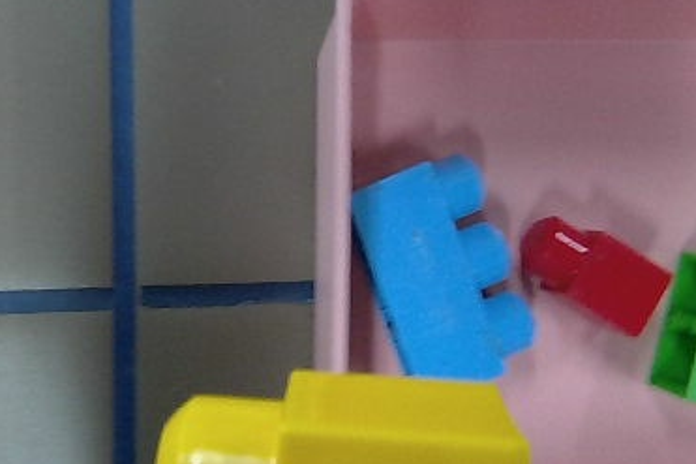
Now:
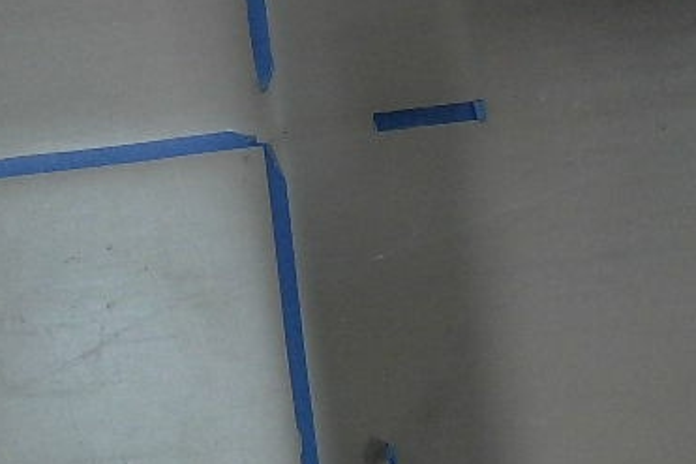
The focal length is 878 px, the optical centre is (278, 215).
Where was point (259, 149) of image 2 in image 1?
out of view
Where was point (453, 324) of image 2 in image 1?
out of view
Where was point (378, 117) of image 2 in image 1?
out of view
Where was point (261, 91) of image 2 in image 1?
out of view
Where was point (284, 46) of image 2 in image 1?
out of view
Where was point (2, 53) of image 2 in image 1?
out of view
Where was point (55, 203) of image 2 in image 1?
out of view
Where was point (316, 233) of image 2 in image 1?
out of view
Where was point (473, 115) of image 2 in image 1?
out of view
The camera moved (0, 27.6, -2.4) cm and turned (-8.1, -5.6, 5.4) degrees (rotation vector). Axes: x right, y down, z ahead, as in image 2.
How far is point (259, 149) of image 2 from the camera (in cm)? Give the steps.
In image 1: out of view, so can't triangulate
Estimated depth ≈ 47.9 cm
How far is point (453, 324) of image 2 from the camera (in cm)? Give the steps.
In image 1: out of view, so can't triangulate
Estimated depth ≈ 50.7 cm
